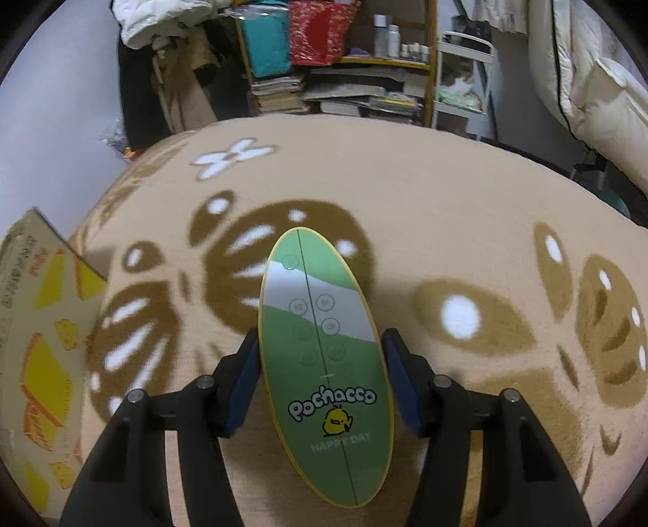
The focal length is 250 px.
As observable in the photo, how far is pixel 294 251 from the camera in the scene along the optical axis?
0.126 m

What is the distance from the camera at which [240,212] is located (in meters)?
0.190

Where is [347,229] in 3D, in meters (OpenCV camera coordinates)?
(0.017, -0.027, 0.173)

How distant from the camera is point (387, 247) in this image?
0.530ft

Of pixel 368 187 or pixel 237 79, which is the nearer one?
pixel 368 187

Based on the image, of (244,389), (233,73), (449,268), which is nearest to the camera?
(244,389)

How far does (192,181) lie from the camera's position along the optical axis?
0.232 m

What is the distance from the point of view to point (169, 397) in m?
0.067

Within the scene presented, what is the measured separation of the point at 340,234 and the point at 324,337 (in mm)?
84

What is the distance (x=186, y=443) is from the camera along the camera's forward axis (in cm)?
4.6

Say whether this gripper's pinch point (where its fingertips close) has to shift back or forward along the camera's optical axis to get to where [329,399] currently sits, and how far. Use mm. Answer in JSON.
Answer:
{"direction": "back", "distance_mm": 37}

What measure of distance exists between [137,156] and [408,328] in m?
1.147

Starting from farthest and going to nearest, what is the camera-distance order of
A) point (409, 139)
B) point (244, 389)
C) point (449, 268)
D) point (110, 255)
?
1. point (409, 139)
2. point (110, 255)
3. point (449, 268)
4. point (244, 389)

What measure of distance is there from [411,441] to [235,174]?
0.257 m

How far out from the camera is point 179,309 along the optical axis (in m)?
0.149

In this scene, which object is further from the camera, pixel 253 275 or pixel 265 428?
pixel 253 275

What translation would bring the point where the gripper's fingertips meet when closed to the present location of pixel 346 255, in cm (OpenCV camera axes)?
(1.3, -4.5, 3.1)

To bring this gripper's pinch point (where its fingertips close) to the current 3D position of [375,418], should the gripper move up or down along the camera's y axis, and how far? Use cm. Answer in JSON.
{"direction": "down", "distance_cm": 2.5}

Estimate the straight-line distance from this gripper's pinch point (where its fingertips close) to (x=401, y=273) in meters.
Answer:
0.061

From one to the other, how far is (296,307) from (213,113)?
1.023m

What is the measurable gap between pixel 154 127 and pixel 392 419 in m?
1.109

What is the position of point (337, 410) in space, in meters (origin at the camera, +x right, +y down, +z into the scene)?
(0.006, 0.058, 0.090)

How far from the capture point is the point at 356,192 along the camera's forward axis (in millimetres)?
195

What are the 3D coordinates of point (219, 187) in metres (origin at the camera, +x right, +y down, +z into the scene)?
(-0.099, -0.077, 0.215)

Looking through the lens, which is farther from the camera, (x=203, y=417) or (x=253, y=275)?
(x=253, y=275)

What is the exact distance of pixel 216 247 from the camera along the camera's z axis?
0.566ft

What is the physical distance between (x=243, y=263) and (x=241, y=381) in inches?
3.85
